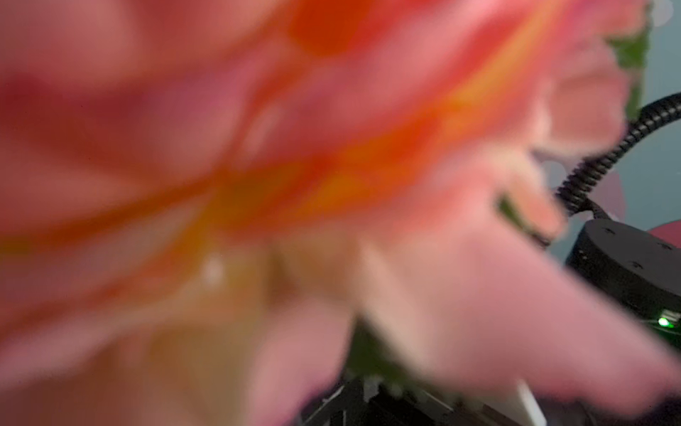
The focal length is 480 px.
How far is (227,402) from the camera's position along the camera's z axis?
6.2cm

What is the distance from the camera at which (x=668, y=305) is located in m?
0.253

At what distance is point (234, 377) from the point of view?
62 millimetres

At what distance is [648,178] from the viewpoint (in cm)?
61.9

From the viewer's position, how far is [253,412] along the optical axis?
0.204 feet
